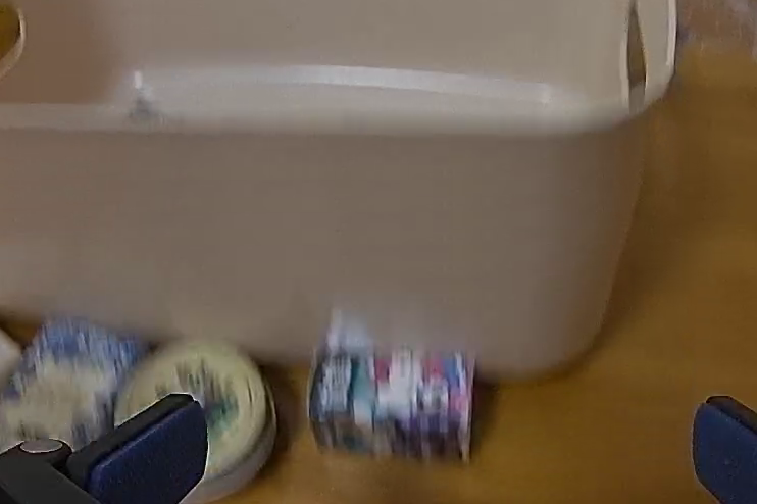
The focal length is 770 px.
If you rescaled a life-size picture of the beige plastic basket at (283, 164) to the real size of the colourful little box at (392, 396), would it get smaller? Yes.
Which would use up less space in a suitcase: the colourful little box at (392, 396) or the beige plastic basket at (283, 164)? The colourful little box.
